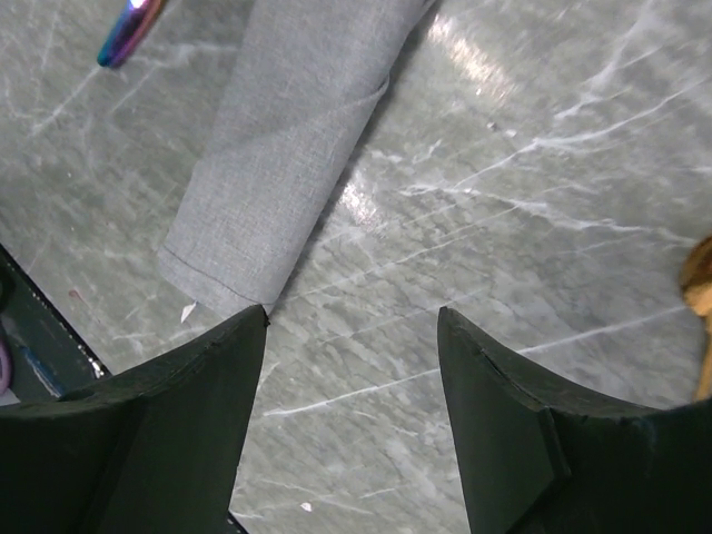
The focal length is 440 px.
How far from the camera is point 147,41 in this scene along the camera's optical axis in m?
0.294

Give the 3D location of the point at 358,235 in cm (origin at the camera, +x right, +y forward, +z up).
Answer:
(-0.4, 27.3, 1.8)

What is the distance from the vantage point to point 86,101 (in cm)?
32.5

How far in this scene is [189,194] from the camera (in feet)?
0.926

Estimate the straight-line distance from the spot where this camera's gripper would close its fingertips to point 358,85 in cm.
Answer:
14.0

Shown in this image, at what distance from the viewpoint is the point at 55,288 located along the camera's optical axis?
38.6 centimetres

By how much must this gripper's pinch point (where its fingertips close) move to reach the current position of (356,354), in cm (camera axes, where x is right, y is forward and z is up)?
(0.0, 14.3, -4.1)

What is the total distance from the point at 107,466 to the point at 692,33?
0.862 feet

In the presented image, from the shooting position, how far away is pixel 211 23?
0.275m

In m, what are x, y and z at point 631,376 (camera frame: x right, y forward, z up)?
(0.145, 0.236, -0.061)

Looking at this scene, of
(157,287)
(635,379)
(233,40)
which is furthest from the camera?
(157,287)

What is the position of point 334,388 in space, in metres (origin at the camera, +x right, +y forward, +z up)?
(-0.021, 0.305, -0.087)

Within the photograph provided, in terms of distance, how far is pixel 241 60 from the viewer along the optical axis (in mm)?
252

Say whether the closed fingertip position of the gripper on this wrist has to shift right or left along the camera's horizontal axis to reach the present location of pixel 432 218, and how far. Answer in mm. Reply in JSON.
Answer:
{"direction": "right", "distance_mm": 45}

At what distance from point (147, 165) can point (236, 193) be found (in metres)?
0.097

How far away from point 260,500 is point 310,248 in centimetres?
22.1

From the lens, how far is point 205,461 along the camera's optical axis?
0.315 ft

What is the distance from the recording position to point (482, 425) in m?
0.092

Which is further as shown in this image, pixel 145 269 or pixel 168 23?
pixel 145 269

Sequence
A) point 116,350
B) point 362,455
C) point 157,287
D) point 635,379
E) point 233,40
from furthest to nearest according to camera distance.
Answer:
point 116,350, point 157,287, point 362,455, point 233,40, point 635,379

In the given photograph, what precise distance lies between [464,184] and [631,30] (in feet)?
0.339

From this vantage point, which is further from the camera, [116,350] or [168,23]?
[116,350]

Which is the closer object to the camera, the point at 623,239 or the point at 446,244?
the point at 623,239

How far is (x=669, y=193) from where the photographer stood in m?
0.211

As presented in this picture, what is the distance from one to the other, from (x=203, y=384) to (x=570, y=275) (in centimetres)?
20.4

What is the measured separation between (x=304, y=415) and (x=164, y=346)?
0.131 m

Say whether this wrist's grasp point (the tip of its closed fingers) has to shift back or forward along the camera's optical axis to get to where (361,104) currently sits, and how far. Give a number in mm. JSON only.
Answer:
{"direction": "forward", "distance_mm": 85}
